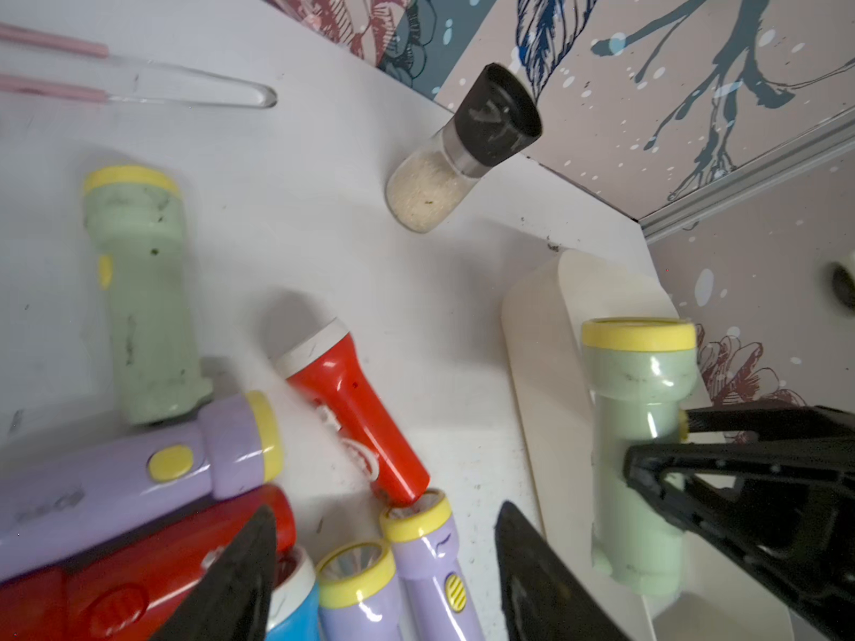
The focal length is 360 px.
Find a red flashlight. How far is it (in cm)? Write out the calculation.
Location: (320, 370)
Edges: (305, 340), (425, 490)
Span in pixels = sqrt((425 - 305)^2 + (490 - 340)^2) = 192 px
Physical span ≈ 11.5 cm
Depth = focal length * physical span / span in pixels = 360 * 11.5 / 192 = 21.6 cm
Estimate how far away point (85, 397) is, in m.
0.177
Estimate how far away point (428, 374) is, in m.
0.301
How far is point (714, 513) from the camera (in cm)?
14.9
